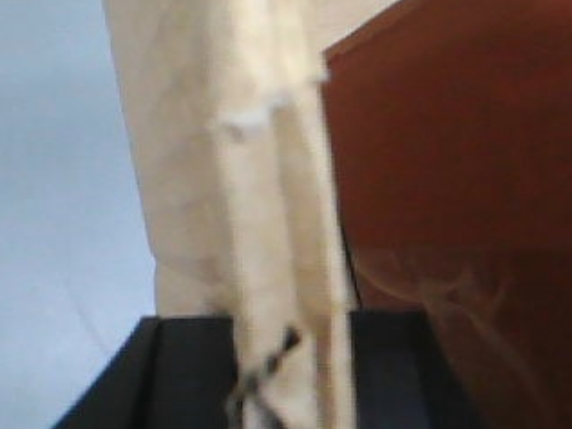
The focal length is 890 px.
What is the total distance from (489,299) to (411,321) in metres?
0.115

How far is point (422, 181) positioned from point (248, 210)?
0.477ft

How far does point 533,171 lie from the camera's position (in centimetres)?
17.6

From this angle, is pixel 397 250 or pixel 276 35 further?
pixel 397 250

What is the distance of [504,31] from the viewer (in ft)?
0.561

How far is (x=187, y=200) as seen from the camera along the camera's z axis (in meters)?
0.118

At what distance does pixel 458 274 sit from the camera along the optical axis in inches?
8.63

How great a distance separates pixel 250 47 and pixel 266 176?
0.012 m

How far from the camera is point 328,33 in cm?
27.1

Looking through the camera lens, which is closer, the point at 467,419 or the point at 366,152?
the point at 467,419

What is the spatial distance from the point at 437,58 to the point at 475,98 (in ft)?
0.051

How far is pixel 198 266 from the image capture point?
11.3 centimetres

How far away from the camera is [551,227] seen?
17.6 centimetres

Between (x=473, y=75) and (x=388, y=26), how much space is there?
0.038 meters

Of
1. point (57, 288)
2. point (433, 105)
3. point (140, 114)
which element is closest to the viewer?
point (140, 114)

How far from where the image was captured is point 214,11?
82 millimetres

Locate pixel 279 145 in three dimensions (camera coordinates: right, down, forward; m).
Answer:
(-0.001, -0.006, 0.083)

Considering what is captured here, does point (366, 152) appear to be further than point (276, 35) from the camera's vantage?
Yes

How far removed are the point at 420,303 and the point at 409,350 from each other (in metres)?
0.151

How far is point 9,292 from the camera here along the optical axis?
3.650 feet

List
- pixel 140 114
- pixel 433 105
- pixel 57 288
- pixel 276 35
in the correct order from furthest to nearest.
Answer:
pixel 57 288 > pixel 433 105 > pixel 140 114 > pixel 276 35

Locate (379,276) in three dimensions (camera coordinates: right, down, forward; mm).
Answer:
(27, 18, 266)

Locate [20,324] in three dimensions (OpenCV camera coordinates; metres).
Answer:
(-0.327, 0.135, 1.122)
